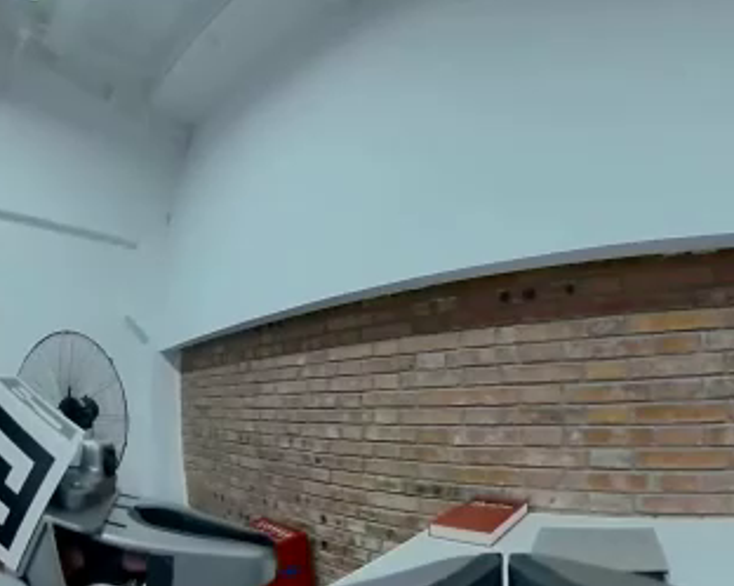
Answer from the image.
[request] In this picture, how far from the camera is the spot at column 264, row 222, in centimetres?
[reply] Roughly 163.6 cm.
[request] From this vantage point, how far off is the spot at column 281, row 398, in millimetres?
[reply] Roughly 1541 mm from the viewpoint.
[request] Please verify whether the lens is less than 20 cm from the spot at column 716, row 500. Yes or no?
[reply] no
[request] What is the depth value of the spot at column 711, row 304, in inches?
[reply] The spot at column 711, row 304 sits about 22.0 in away.
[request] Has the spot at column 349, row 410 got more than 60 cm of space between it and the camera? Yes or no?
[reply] yes
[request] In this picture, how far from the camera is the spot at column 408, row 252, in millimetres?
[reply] Estimated at 1038 mm.
